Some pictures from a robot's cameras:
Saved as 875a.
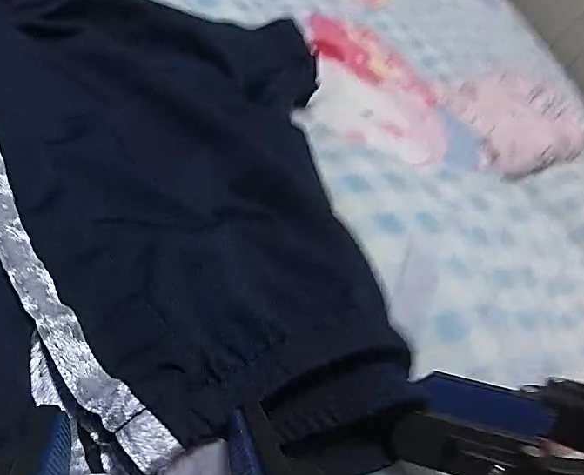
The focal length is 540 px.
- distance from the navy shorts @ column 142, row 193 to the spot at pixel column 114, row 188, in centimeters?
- 0.9 cm
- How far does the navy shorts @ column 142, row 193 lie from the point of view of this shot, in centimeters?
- 16.0 cm
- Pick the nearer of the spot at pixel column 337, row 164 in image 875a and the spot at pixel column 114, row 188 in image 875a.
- the spot at pixel column 114, row 188 in image 875a
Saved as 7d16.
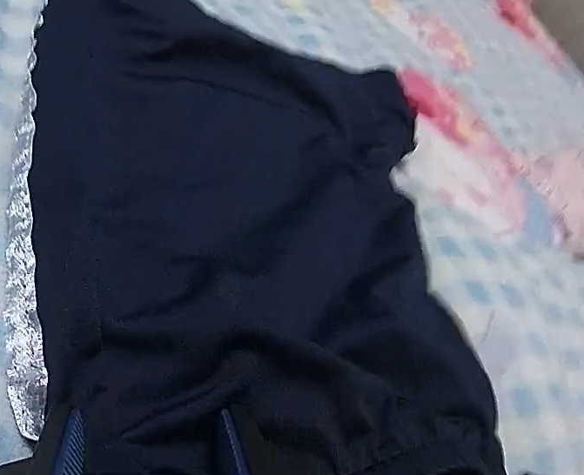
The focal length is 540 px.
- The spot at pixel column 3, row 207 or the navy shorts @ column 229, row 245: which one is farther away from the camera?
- the navy shorts @ column 229, row 245
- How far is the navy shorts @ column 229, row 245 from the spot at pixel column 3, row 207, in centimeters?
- 6.6 cm
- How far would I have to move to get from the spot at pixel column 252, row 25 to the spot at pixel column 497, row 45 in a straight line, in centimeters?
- 55.3 cm
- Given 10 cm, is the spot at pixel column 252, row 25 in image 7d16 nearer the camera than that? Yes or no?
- no
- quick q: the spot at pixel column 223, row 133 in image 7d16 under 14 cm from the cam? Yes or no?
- no
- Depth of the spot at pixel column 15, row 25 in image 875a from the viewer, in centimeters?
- 19.3 cm
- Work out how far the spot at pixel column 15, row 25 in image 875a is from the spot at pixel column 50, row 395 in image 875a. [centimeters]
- 16.4 cm
